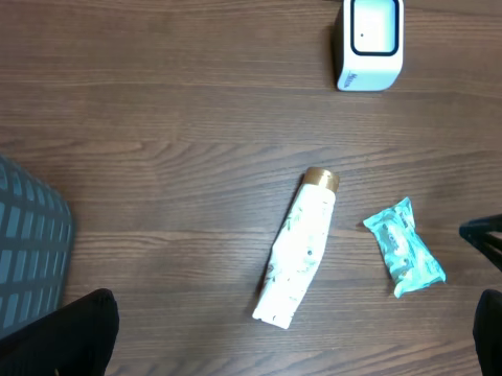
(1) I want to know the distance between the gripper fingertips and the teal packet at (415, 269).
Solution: roughly 41.9 cm
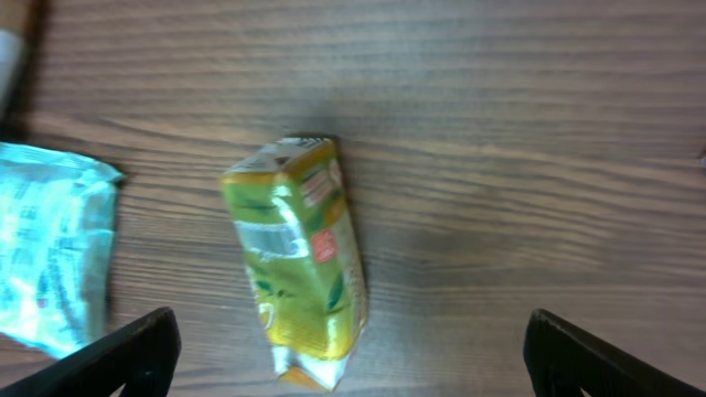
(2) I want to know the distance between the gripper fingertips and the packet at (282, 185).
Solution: roughly 7.8 cm
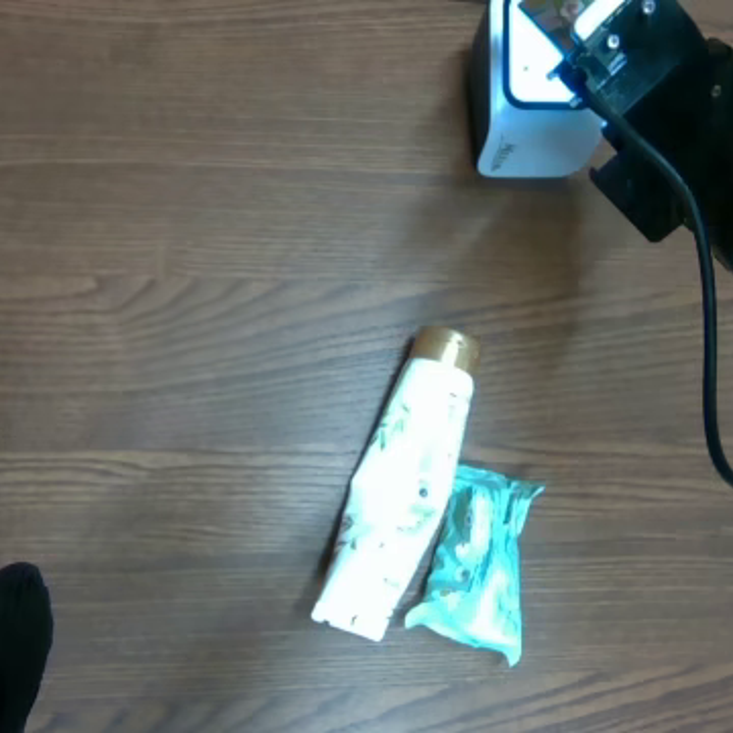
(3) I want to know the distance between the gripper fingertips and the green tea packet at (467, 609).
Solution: roughly 35.5 cm
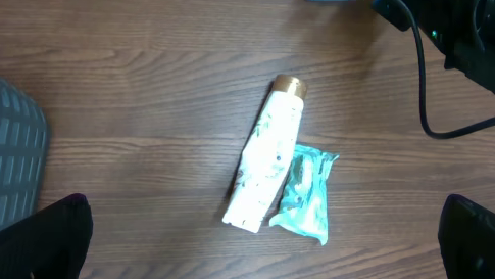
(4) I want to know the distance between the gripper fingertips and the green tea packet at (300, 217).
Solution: roughly 35.5 cm
